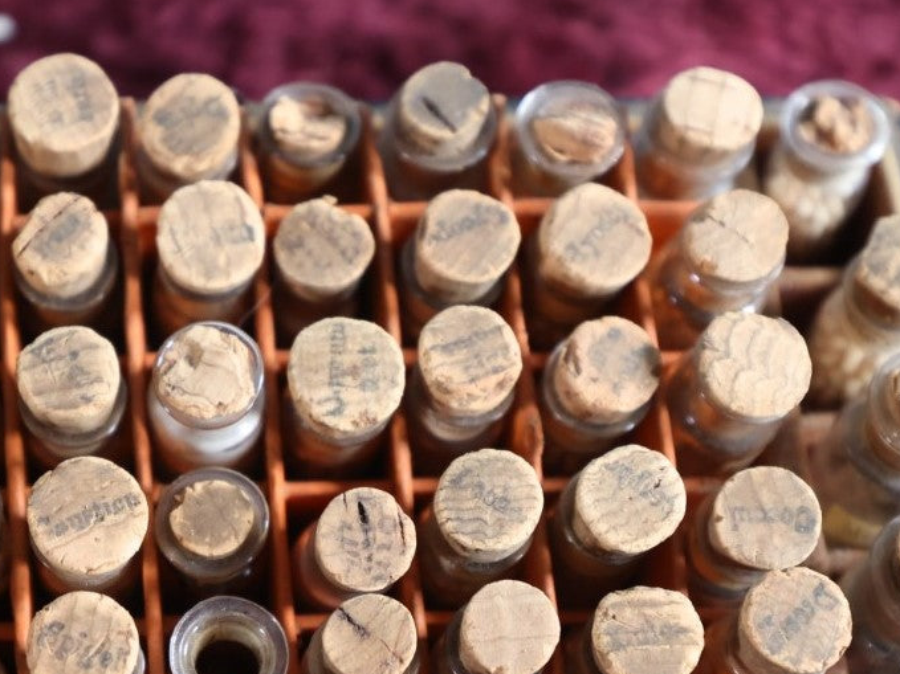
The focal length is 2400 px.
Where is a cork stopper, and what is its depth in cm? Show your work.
Position in the image: (86, 518)
Opposite edges: (45, 472), (129, 560)
Size in pixels = √((129 − 45)² + (560 − 472)²) = 122 px
Physical size ≈ 1.2 cm
Distance = focal length × physical size ÷ size in pixels = 2400 × 1.2 ÷ 122 = 23.6 cm
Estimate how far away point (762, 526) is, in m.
0.241
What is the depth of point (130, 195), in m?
0.263
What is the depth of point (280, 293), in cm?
26.0
